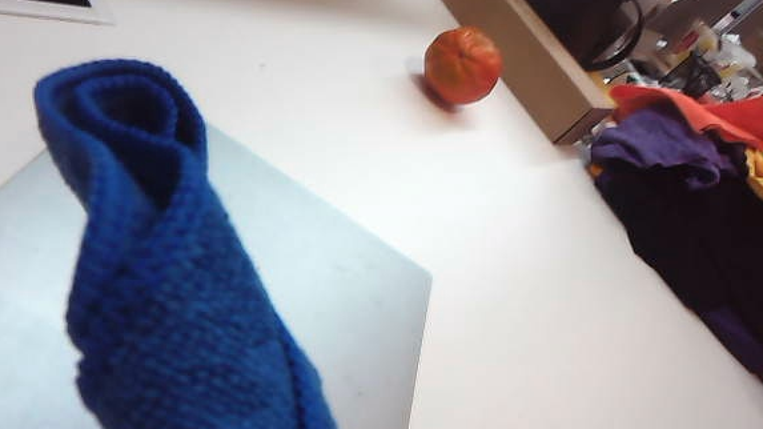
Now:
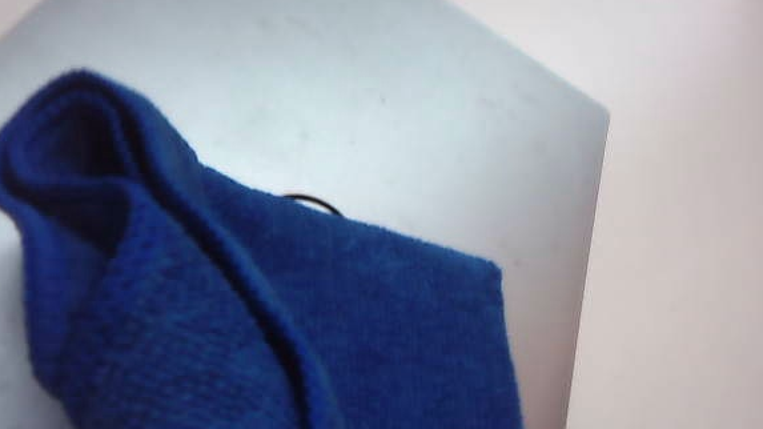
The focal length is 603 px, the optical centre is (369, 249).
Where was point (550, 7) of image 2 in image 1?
[391, 193]
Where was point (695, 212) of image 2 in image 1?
[500, 351]
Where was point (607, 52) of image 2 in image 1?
[434, 228]
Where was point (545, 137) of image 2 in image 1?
[382, 296]
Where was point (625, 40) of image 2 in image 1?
[448, 219]
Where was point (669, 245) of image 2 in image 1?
[479, 377]
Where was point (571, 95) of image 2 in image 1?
[403, 263]
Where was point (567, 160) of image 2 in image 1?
[399, 313]
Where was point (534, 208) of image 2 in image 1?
[373, 350]
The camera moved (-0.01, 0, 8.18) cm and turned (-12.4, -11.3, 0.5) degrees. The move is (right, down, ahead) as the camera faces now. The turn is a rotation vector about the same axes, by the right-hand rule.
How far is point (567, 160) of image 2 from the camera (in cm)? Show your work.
In image 1: (399, 313)
Lens distortion: small
Without the rotation = (399, 313) rotated by (12.4, 11.3, -0.5) degrees = (522, 181)
Shift in x = 522 − 567 = -45 px
Pixels from centre = 522 − 369 = 153 px
Depth = (focal length × move right − pixels from centre × move ahead) / shift = (603 × (-0.01) − 153 × 8.18) / (-45) = (-6.03 − 1251.54) / (-45) = -1257.57 / (-45) = 27.9 cm
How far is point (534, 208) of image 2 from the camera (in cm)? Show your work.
In image 1: (373, 350)
Lens distortion: small
Without the rotation = (373, 350) rotated by (12.4, 11.3, -0.5) degrees = (494, 218)
Shift in x = 494 − 534 = -40 px
Pixels from centre = 494 − 369 = 125 px
Depth = (focal length × move right − pixels from centre × move ahead) / shift = (603 × (-0.01) − 125 × 8.18) / (-40) = (-6.03 − 1022.5) / (-40) = -1028.53 / (-40) = 25.7 cm
